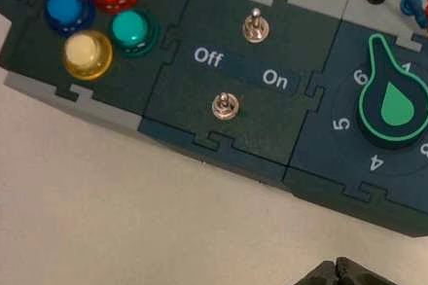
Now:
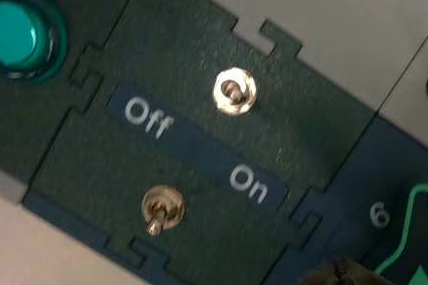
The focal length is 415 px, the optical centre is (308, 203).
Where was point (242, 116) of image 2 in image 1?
[263, 41]
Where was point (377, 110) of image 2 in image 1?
[341, 18]
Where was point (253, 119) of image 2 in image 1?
[270, 41]
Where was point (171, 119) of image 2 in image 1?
[222, 54]
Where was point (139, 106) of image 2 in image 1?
[202, 52]
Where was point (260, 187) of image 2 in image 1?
[282, 79]
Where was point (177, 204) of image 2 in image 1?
[234, 100]
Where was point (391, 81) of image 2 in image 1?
[344, 0]
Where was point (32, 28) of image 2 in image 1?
[141, 23]
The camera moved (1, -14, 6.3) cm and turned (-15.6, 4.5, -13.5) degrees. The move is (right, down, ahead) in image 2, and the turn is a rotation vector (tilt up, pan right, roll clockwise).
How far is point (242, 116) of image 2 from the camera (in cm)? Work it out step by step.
In image 1: (263, 41)
Lens distortion: small
Corrected for the turn = (263, 41) rotated by (15.6, -4.5, 13.5) degrees = (281, -122)
Disparity in y = -122 - 116 = -238 px
Pixels from centre = -122 - 203 = -325 px
Depth = (focal length · move down - pixels from centre · move ahead) / disparity = (415 · (-14) - (-325) · 6.3) / (-238) = (-5810 - (-2047.5)) / (-238) = -3762.5 / (-238) = 15.8 cm
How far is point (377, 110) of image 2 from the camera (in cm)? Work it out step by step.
In image 1: (341, 18)
Lens distortion: small
Corrected for the turn = (341, 18) rotated by (15.6, -4.5, 13.5) degrees = (376, -125)
Disparity in y = -125 - 110 = -235 px
Pixels from centre = -125 - 203 = -328 px
Depth = (focal length · move down - pixels from centre · move ahead) / disparity = (415 · (-14) - (-328) · 6.3) / (-235) = (-5810 - (-2066.4)) / (-235) = -3743.6 / (-235) = 15.9 cm
